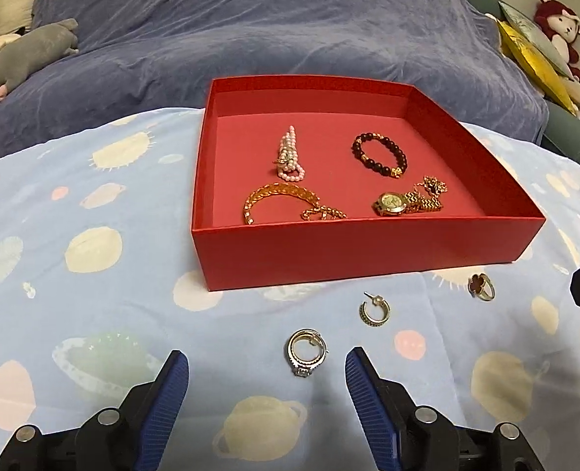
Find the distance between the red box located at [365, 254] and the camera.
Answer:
The depth is 16.6 cm.
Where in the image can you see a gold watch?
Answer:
[406, 199]
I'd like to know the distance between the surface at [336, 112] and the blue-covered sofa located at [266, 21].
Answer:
About 80.1 cm, straight-line.
